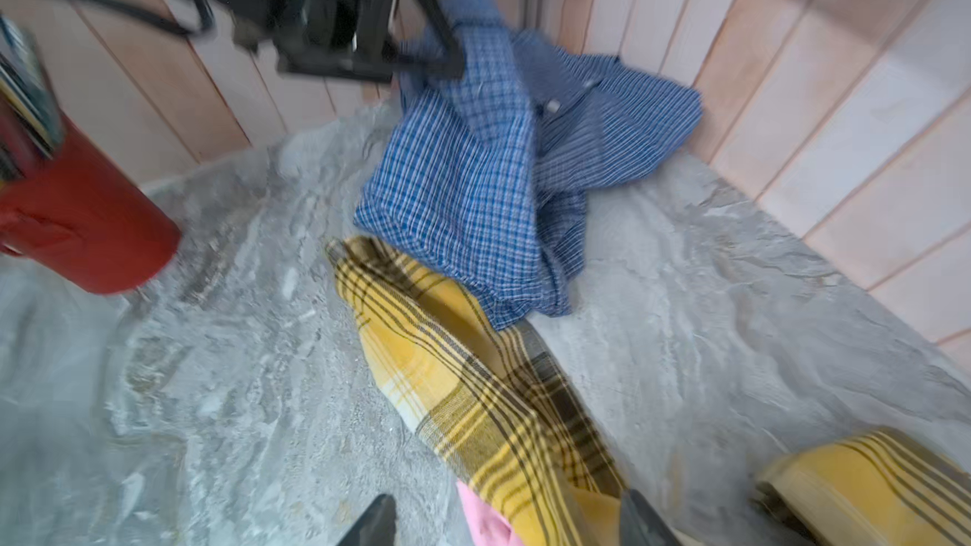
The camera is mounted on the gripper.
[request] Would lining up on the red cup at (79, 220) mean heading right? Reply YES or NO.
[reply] NO
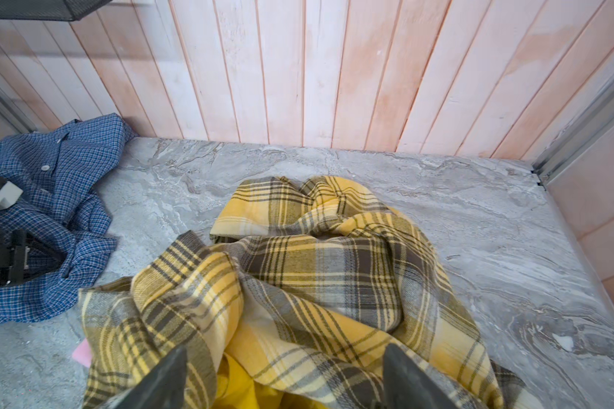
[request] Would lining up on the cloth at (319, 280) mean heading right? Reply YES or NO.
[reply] YES
